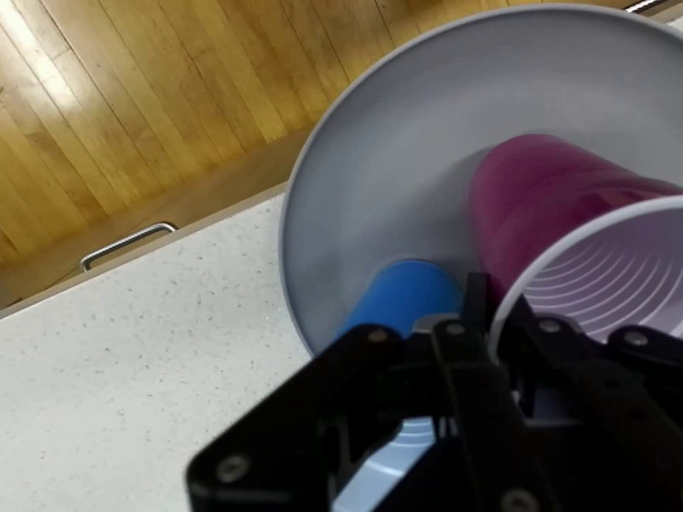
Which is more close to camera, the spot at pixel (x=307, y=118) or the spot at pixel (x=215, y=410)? spot at pixel (x=215, y=410)
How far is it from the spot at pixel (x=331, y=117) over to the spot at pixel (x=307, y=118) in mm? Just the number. 921
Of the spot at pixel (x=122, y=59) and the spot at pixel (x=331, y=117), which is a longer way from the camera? spot at pixel (x=122, y=59)
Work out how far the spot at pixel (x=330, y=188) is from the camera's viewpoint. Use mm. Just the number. 277
